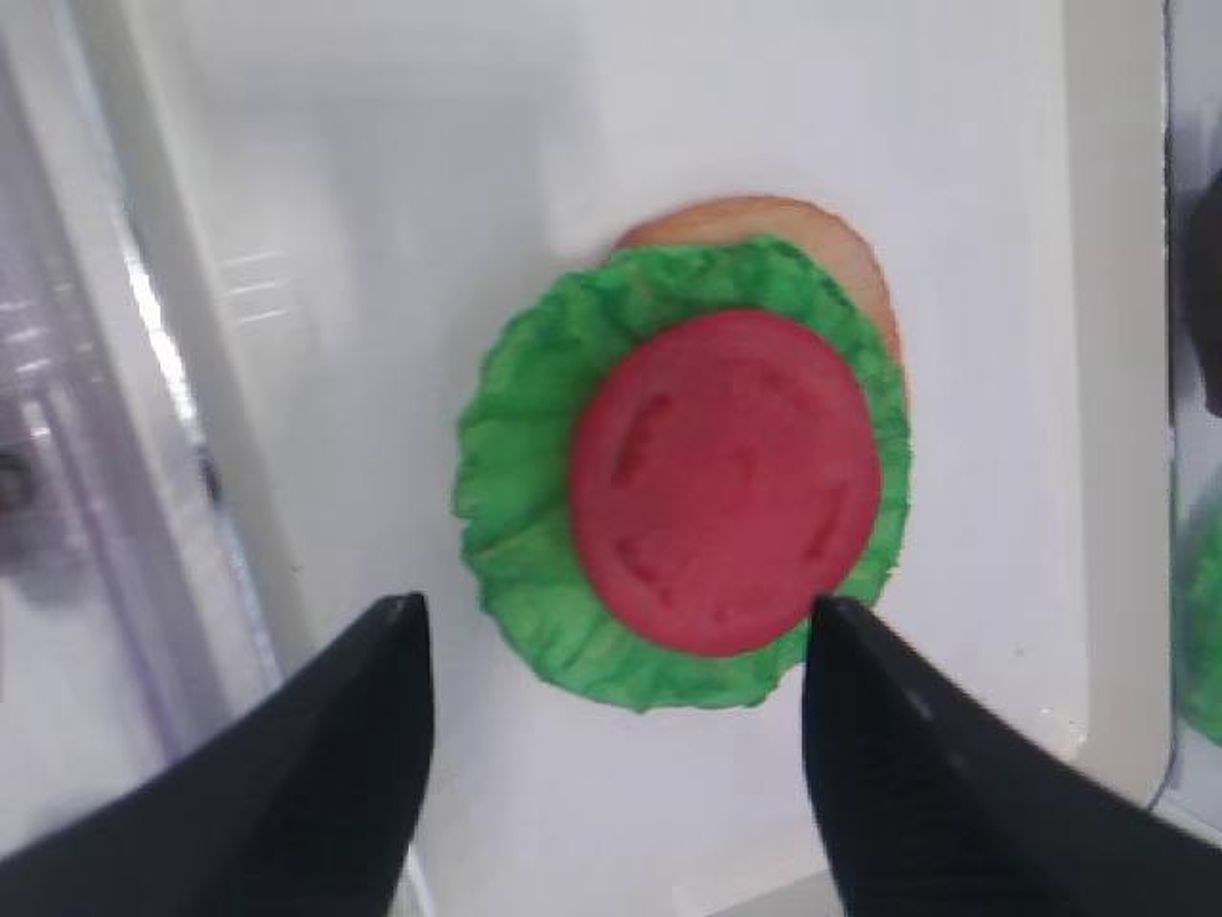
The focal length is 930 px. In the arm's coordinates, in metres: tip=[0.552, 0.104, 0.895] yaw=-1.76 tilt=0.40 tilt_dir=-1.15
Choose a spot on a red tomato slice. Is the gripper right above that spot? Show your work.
Red tomato slice: at (728, 472)
Where the gripper would land: (484, 489)
Offset right in the picture ≈ 0.051 m
Offset up in the picture ≈ 0.003 m
Picture right, in the arm's axes = (cos(yaw), sin(yaw)) = (cos(-1.76), sin(-1.76)) = (-0.188, -0.982)
Picture up, in the arm's axes = (-sin(yaw), cos(yaw)) = (0.982, -0.188)
Move = offset right × picture right + offset up × picture up = 0.051 × (-0.188, -0.982) + 0.003 × (0.982, -0.188) = (-0.007, -0.051) m
Target = tip + move = (0.552, 0.104) + (-0.007, -0.051) = (0.545, 0.053) m
Length of the move = √((-0.007)² + (-0.051)²) = 0.051 m
Lined up (within 0.02 m)? 0.051 ≥ 0.02, so no
